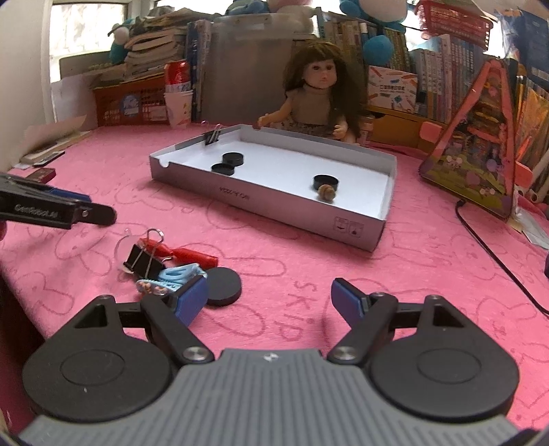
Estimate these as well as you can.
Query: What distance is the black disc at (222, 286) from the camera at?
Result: I'd say 17.5 cm.
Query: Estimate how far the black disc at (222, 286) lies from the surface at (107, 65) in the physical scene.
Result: Looks like 87.5 cm.
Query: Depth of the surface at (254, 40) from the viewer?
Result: Somewhere near 52.8 cm.
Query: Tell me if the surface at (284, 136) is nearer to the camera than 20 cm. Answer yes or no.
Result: no
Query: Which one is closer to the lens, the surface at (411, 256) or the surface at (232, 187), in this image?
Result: The nearer one is the surface at (411, 256).
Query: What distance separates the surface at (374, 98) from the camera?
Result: Roughly 50.6 cm.
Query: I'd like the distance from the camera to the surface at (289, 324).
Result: That's 15.9 cm.
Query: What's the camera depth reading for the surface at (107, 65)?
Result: It's about 61.0 cm away.
